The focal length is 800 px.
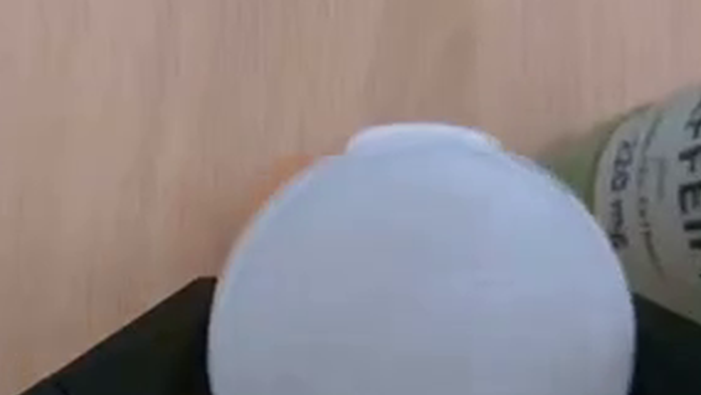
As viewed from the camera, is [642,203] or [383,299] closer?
[383,299]

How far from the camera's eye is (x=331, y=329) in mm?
82

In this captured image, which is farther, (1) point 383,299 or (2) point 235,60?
(2) point 235,60

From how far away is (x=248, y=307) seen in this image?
81mm

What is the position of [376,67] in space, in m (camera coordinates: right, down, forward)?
(0.005, -0.027, 0.166)

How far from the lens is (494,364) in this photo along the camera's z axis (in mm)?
82

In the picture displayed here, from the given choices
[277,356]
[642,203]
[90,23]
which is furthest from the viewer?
[90,23]

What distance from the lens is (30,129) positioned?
14.2cm

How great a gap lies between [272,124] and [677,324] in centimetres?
8.9

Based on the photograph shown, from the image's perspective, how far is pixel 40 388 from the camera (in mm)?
71

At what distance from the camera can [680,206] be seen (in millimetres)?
120

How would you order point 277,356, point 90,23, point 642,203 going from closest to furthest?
point 277,356 → point 642,203 → point 90,23

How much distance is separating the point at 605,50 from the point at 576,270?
117mm

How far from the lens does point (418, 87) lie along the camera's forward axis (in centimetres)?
16.9

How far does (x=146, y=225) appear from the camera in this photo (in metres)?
0.146

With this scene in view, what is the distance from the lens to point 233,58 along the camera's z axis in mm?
157

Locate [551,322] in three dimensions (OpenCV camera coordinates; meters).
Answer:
(0.020, 0.013, 0.082)

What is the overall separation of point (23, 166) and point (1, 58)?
2.1 cm

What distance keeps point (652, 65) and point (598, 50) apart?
1.5 centimetres

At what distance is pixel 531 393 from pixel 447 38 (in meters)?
0.106

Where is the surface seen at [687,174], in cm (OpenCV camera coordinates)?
(4.9, -0.4, 11.9)

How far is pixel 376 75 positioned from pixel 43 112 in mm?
66

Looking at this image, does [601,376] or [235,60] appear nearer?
[601,376]
